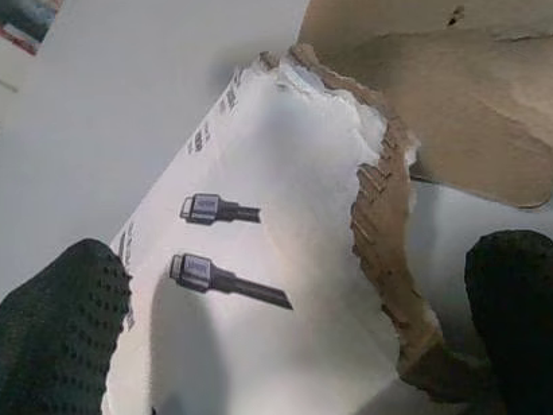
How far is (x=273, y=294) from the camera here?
0.107 metres

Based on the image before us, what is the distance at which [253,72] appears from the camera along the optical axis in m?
0.151

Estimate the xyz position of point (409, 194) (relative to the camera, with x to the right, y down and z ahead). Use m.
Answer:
(0.023, -0.002, 0.096)

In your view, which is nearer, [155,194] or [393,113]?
[393,113]

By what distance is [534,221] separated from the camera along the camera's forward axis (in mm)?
101

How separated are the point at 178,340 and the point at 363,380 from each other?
0.048 metres

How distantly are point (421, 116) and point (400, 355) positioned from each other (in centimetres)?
5.7

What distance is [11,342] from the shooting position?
0.066 meters

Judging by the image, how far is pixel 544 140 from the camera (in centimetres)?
9.9

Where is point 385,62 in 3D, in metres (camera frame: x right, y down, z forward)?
(0.025, -0.034, 0.131)

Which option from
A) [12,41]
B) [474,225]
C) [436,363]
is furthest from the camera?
[12,41]

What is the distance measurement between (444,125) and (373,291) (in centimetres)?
4.3

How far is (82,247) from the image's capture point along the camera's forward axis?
0.094m

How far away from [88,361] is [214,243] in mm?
53

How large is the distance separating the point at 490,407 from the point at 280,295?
0.133 feet

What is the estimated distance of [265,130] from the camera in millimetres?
133

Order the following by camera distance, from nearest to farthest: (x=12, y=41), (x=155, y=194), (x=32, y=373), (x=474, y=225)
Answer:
(x=32, y=373), (x=474, y=225), (x=155, y=194), (x=12, y=41)

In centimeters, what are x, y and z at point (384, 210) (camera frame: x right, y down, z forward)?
(1.9, 0.1, 9.7)

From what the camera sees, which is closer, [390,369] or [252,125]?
[390,369]

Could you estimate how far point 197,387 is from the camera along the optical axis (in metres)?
0.108

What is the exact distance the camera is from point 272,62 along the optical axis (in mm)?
146

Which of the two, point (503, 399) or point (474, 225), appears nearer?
point (503, 399)
